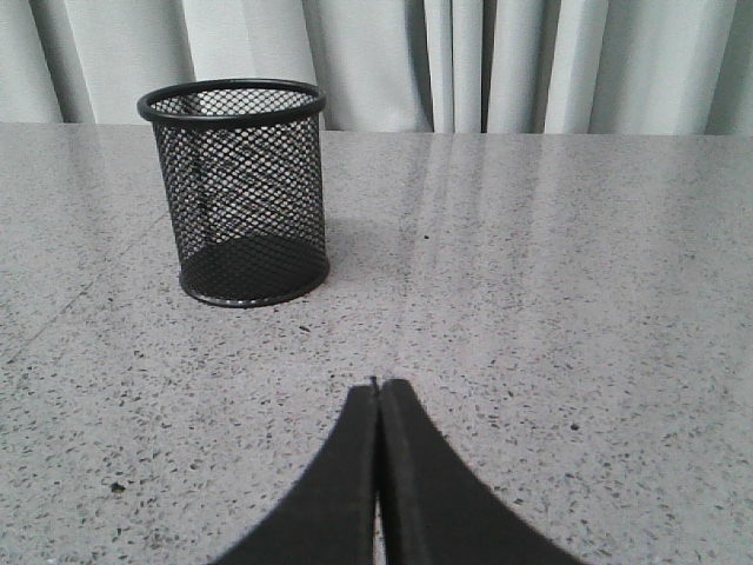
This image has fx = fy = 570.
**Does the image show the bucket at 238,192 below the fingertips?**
no

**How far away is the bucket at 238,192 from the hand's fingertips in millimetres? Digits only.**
176

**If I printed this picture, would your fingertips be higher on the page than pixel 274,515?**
yes

